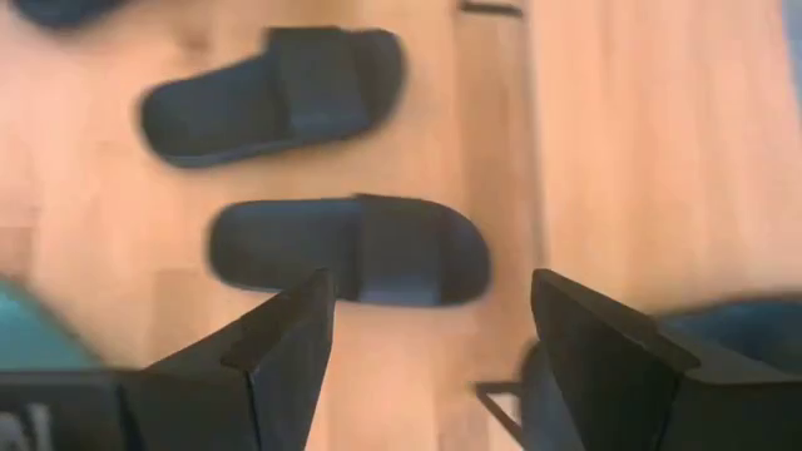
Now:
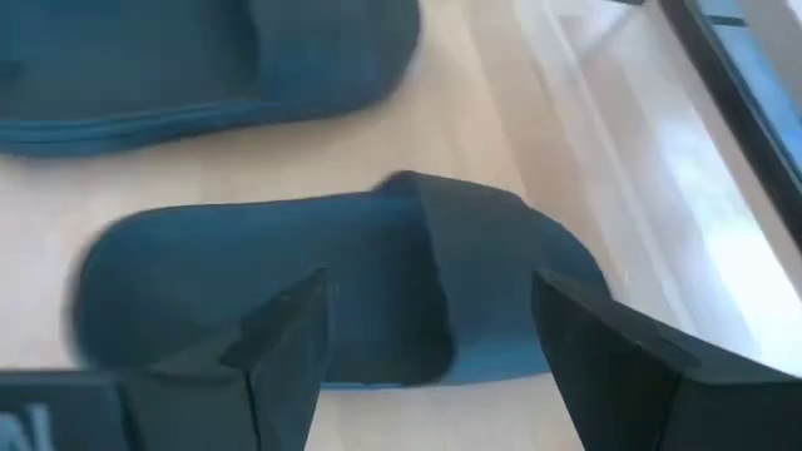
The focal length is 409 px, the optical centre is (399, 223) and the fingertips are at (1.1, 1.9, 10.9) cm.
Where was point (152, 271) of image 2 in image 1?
[240, 238]
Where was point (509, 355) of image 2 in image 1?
[407, 293]
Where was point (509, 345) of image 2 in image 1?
[407, 288]
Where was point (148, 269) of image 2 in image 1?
[238, 237]
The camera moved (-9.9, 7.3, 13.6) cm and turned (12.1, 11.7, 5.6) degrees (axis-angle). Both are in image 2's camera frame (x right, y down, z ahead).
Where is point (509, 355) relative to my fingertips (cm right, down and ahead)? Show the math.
Same point in image 1: (407, 293)
Lens distortion: small
Corrected for the turn = (407, 293) rotated by (-12.1, -11.7, -5.6) degrees = (332, 392)
Disparity in x = 332 - 509 = -177 px
Pixels from centre = 332 - 399 = -67 px
Depth = (focal length * move right - pixels from centre * move ahead) / disparity = (409 * (-9.9) - (-67) * 13.6) / (-177) = (-4049.1 - (-911.2)) / (-177) = -3137.9 / (-177) = 17.7 cm
Right of the camera = (x - centre x) * depth / focal length = (509 - 399) * 17.7 / 409 = 4.8 cm
Down from the camera = (y - centre y) * depth / focal length = (355 - 223) * 17.7 / 409 = 5.7 cm
Offset = (right, down, depth) - fingertips = (4.8, 5.7, 17.7) - (1.1, 1.9, 10.9) = (3.7, 3.8, 6.8) cm
If I closed now, would that point be between the fingertips? no
